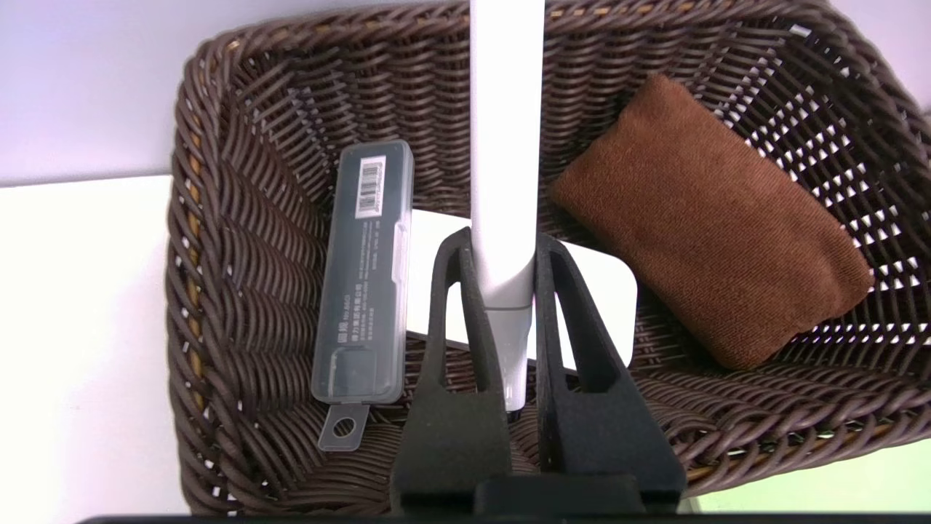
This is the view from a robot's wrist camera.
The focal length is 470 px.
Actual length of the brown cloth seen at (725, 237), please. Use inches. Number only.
4.9
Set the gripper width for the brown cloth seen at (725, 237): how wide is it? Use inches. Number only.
2.9
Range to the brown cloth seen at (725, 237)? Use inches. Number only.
8.0
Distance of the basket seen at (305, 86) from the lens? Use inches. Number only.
8.1
